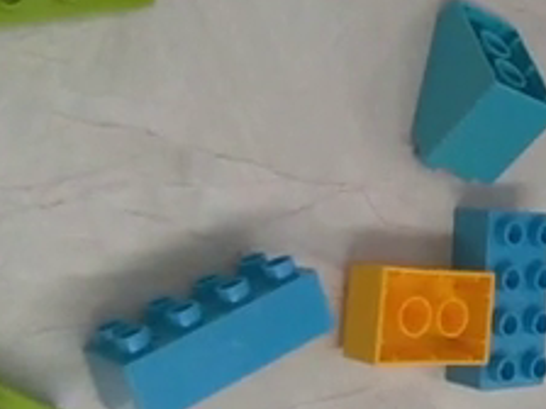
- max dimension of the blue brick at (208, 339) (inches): 2.7
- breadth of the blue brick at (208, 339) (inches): 1.1
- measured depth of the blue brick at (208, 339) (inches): 10.2
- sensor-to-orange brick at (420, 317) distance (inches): 12.5
